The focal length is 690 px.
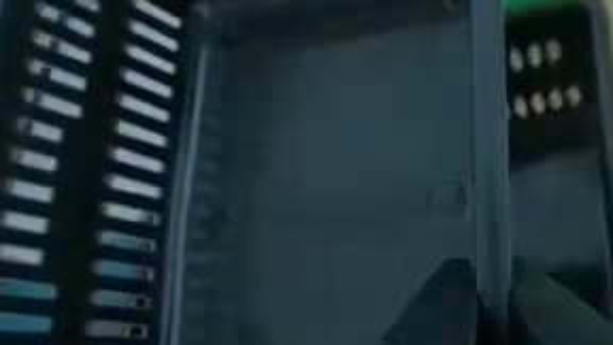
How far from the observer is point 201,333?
0.181 meters

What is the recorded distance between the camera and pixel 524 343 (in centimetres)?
7.8

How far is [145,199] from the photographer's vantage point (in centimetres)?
19.1

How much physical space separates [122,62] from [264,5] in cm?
4.3

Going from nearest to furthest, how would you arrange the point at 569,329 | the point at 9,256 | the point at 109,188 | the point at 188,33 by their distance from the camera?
the point at 569,329
the point at 9,256
the point at 109,188
the point at 188,33

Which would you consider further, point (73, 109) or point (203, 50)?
point (203, 50)

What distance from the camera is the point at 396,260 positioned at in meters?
0.160

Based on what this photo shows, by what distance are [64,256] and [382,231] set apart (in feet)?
0.246

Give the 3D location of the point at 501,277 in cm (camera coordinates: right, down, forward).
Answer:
(2.6, 1.4, 9.0)

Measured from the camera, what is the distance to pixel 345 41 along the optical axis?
0.612 feet

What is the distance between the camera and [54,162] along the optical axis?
0.174 meters

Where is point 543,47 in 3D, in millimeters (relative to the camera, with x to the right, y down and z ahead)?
(80, -42, 224)

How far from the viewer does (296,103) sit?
18.9 cm

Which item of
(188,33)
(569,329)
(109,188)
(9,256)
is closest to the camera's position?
(569,329)

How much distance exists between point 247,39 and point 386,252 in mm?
80

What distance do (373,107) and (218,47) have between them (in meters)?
0.057

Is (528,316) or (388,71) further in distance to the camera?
(388,71)

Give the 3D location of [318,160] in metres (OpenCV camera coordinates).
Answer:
(0.004, -0.003, 0.180)

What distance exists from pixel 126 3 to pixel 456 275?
5.33 inches

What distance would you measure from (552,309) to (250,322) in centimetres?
10.6

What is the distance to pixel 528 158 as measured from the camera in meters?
0.231

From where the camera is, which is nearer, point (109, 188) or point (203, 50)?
point (109, 188)

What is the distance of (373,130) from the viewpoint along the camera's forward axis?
174 millimetres
